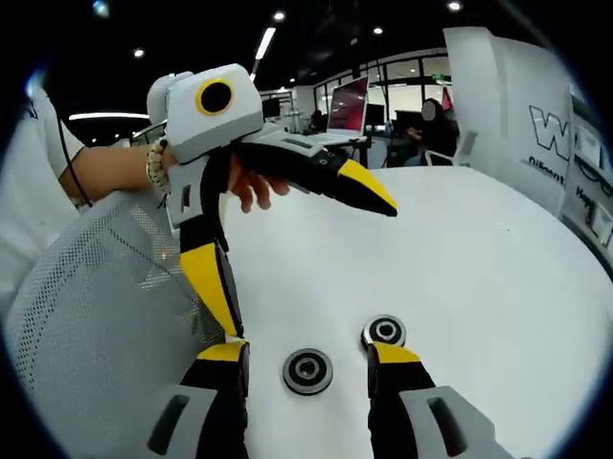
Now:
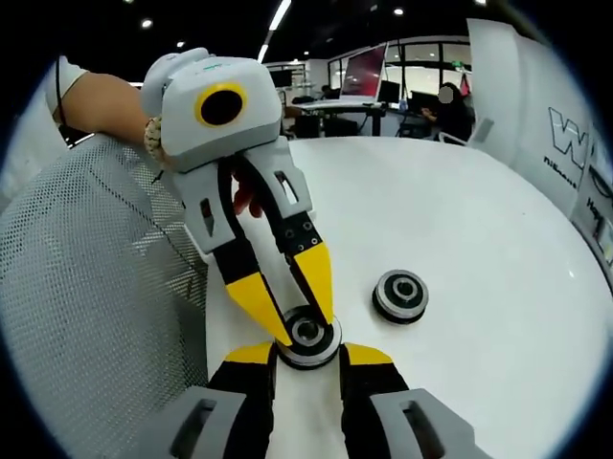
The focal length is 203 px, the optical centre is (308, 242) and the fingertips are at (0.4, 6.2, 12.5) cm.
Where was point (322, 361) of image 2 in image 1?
[320, 389]
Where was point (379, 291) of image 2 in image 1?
[365, 333]
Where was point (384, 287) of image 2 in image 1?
[369, 330]
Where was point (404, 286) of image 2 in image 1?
[385, 328]
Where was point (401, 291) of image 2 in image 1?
[383, 332]
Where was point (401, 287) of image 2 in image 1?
[383, 329]
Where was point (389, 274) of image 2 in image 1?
[374, 319]
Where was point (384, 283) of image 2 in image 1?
[369, 327]
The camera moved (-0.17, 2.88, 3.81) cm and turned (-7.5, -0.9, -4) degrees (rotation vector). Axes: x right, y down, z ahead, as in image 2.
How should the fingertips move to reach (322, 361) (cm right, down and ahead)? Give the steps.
In image 1: (320, 389)
Lens distortion: too large to triangulate
Depth: about 10.6 cm
Right of the camera: about 0.8 cm
Down from the camera: about 7.2 cm
Offset = (right, down, depth) - fingertips = (0.8, 7.2, 10.6) - (0.4, 6.2, 12.5) = (0.4, 1.0, -1.9) cm
Between the fingers? yes
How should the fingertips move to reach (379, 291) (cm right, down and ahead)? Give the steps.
In image 1: (365, 333)
Lens distortion: too large to triangulate
Depth: about 13.4 cm
Right of the camera: about 5.0 cm
Down from the camera: about 3.4 cm
Offset = (right, down, depth) - fingertips = (5.0, 3.4, 13.4) - (0.4, 6.2, 12.5) = (4.6, -2.8, 0.9) cm
Between the fingers? no
